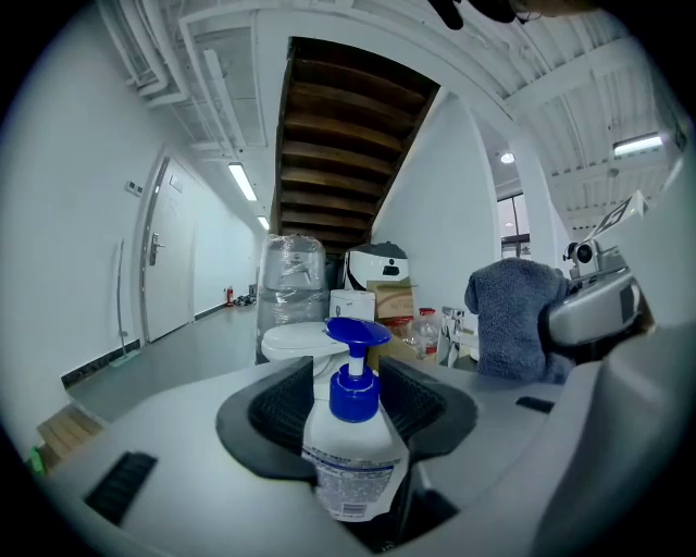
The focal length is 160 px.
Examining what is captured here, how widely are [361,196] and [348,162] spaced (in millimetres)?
503

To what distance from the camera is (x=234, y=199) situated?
3.099 meters

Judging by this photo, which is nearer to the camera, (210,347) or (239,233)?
(210,347)

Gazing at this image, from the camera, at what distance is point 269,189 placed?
2990 mm

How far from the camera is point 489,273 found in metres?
0.085

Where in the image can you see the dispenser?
(350, 446)

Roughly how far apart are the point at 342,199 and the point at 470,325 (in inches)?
72.37

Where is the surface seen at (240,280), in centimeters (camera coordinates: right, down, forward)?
(-293.0, 7.1, 402.0)

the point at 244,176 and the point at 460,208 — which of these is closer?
the point at 460,208

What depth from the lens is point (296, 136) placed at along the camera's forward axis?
48.56 inches

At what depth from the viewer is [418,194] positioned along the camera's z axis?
1473 mm

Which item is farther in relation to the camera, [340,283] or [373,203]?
[373,203]

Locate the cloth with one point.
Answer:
(512,321)

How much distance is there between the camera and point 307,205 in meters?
1.824

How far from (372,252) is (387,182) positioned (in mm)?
993

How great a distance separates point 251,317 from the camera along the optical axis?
2.795 meters

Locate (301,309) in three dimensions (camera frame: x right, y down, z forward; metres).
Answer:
(-0.350, 0.242, 1.200)

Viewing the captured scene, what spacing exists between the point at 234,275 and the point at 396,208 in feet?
12.706

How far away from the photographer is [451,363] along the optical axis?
0.334m
